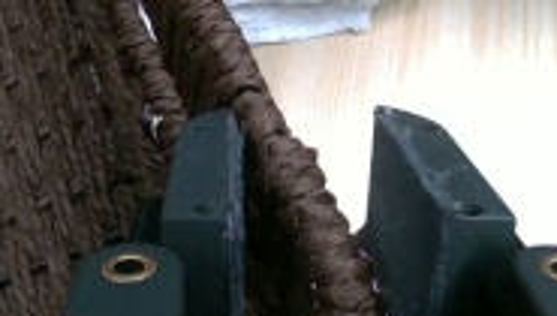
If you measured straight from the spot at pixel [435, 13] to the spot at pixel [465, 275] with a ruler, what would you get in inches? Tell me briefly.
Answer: Best guess: 8 inches.
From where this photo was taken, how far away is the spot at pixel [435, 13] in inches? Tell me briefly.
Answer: It's 11 inches away.
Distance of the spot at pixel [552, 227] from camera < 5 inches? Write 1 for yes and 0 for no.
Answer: 0
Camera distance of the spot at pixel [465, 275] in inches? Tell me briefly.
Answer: Around 3 inches.
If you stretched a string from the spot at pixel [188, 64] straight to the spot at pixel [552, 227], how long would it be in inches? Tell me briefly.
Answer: Around 6 inches, point to point.
